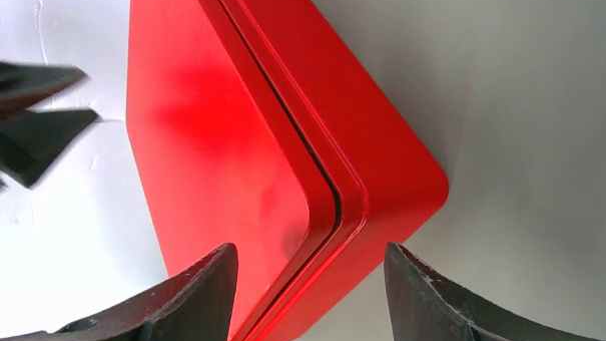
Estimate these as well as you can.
Given the gripper's current pointing direction, how far ahead of the fingertips is the box at x=260, y=133 in cm? Reply in plain English.
Something like 4.0 centimetres.
Must the jaws be moved left so they line up with the box at x=260, y=133? (Y/N)
Y
